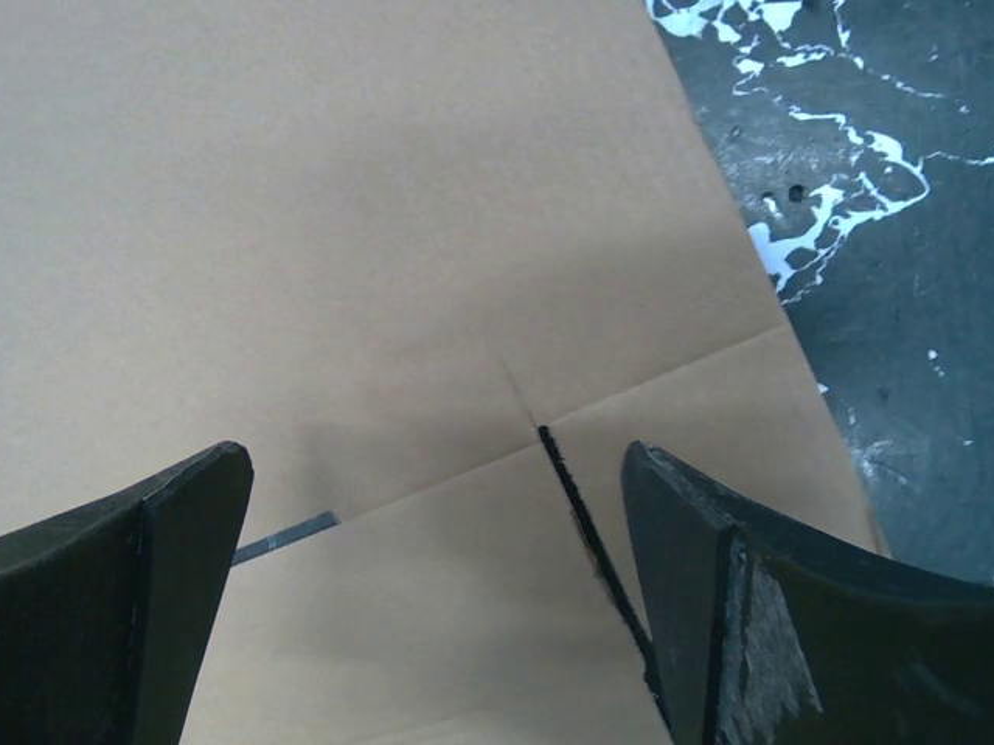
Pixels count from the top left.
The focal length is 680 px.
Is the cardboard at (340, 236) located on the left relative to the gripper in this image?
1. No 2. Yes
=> 2. Yes
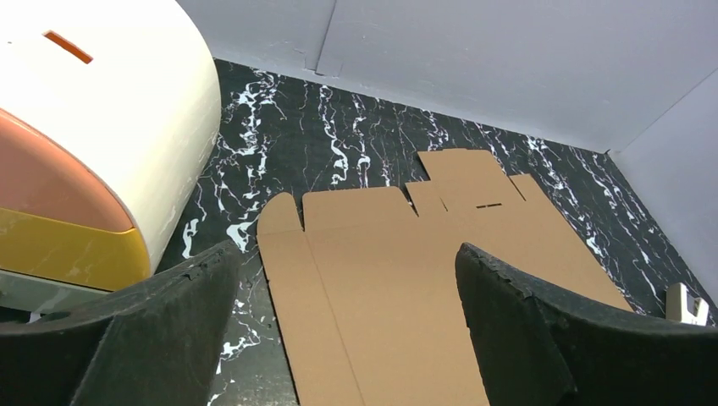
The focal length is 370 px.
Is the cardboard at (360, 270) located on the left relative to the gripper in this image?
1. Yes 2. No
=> 2. No
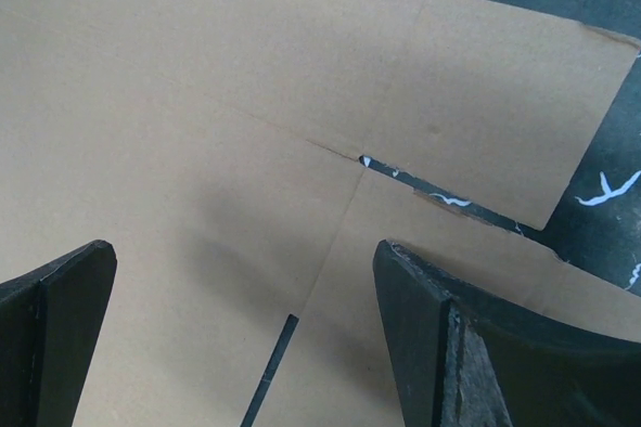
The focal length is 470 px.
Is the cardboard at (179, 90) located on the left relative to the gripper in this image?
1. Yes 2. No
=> 1. Yes
